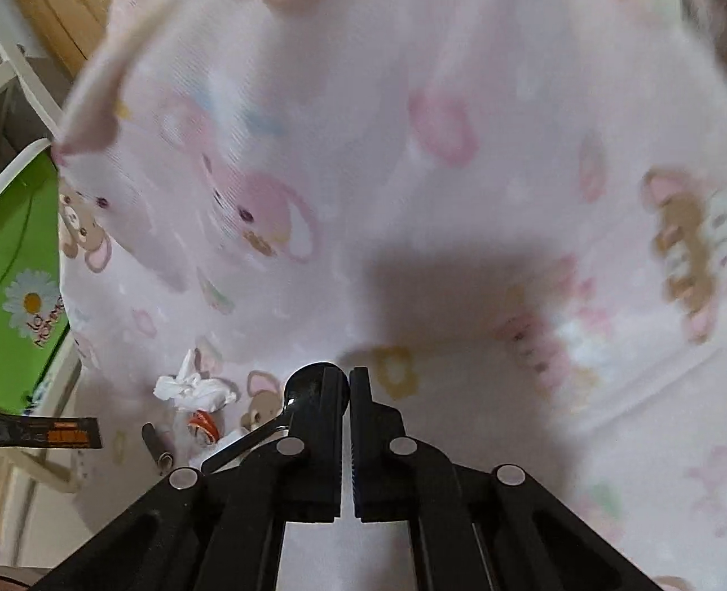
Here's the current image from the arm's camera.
viewer distance to the pink cartoon-print sheet located at 458,133: 9.6 cm.
camera range to the tissue: 23.3 cm.
orange-white scrap position in the image: 204,424
